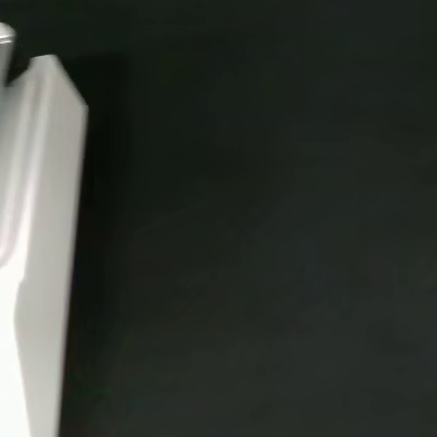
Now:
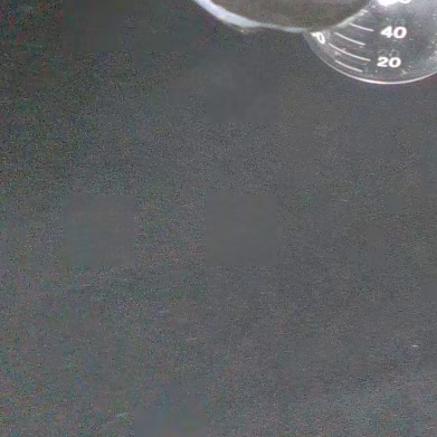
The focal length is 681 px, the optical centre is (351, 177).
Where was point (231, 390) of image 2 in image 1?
out of view
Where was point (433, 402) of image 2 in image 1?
out of view
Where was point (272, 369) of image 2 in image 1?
out of view
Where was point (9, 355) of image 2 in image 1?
out of view
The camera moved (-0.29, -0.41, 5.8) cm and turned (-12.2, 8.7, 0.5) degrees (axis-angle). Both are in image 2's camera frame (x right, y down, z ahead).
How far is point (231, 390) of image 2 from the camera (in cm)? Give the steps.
Same point in image 1: out of view, so can't triangulate
Estimated depth ≈ 26.3 cm
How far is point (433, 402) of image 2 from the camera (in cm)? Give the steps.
Same point in image 1: out of view, so can't triangulate
Estimated depth ≈ 26.4 cm
